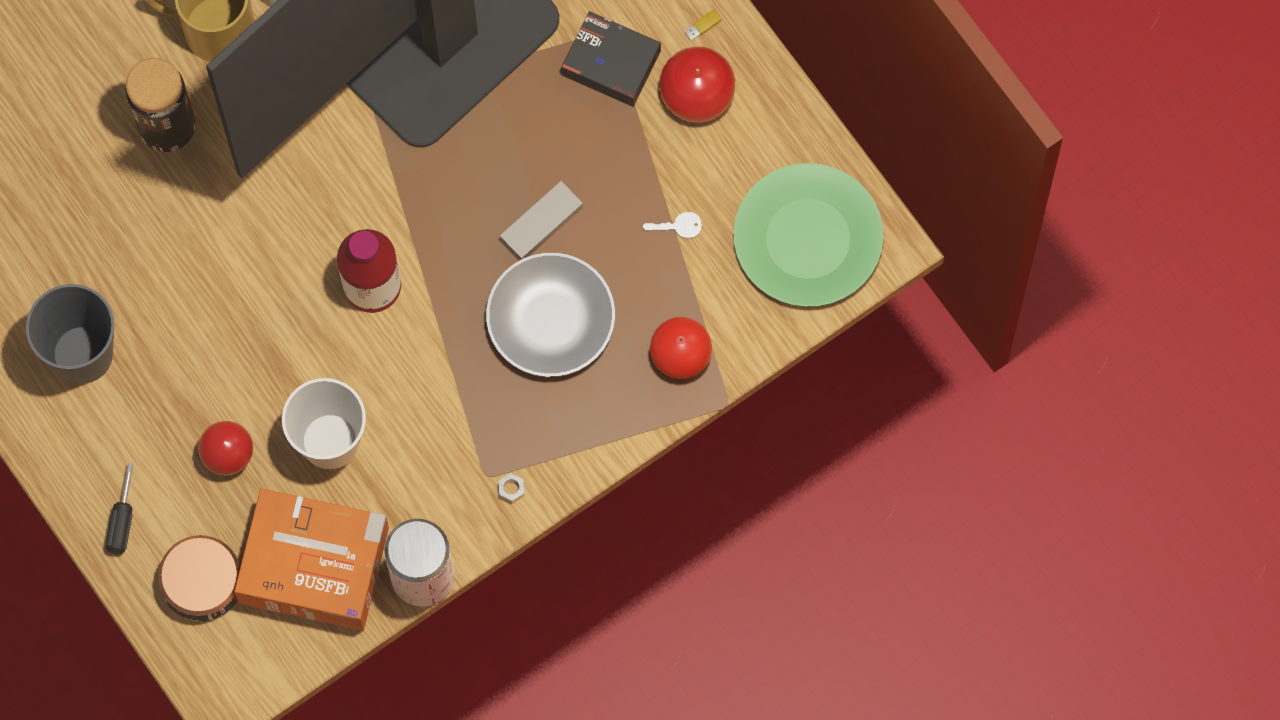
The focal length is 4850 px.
> How far away does the spot at (544,323) sit from the point where this was shot?
[A] 509 centimetres
[B] 234 centimetres
[A]
> The box near (311,559) is how far from the camera?
[A] 329 centimetres
[B] 497 centimetres
[C] 750 centimetres
[B]
> Say the depth of the USB stick near (703,25).
[A] 208 centimetres
[B] 328 centimetres
[C] 517 centimetres
[C]
> depth from camera for the bowl near (550,314)
[A] 509 centimetres
[B] 276 centimetres
[A]
